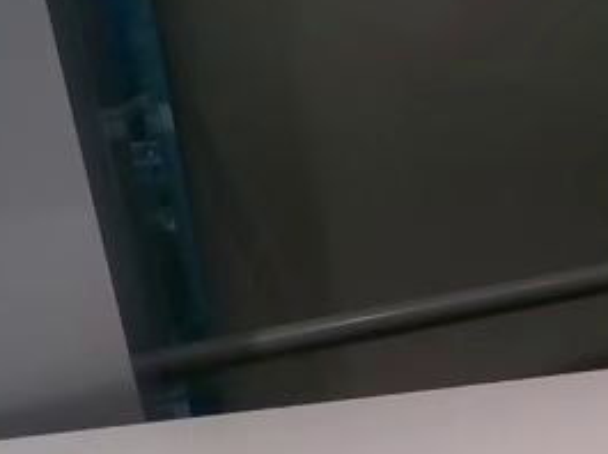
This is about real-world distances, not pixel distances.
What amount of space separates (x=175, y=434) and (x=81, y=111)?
171 millimetres

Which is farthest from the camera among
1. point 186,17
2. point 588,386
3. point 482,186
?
point 482,186

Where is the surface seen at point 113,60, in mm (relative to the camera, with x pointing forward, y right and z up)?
(834, -162, 142)

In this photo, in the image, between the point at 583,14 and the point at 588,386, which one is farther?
the point at 583,14

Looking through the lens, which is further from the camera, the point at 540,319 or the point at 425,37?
the point at 540,319

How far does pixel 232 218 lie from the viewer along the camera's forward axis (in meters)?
0.873

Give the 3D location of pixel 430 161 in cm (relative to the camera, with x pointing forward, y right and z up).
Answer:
(86.9, 12.3, 6.2)

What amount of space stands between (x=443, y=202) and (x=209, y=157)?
22.6 cm

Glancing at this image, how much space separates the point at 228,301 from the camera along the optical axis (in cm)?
89.2

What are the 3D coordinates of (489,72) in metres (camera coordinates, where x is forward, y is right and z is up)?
(0.853, 0.177, 0.146)

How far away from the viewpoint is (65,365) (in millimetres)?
487

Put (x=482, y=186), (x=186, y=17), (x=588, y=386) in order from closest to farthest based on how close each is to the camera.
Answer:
(x=588, y=386) → (x=186, y=17) → (x=482, y=186)

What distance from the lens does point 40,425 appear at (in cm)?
49.5

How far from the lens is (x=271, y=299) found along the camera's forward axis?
89.4cm

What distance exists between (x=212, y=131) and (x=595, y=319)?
44.3cm

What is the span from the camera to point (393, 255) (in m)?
0.889

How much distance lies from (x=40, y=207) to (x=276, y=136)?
409 mm

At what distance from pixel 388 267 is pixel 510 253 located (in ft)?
0.414

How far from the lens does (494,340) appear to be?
931 mm

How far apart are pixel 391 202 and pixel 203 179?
0.177 metres

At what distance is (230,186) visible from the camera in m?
0.865

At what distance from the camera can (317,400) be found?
0.927 m

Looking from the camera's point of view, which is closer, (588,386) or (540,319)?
(588,386)
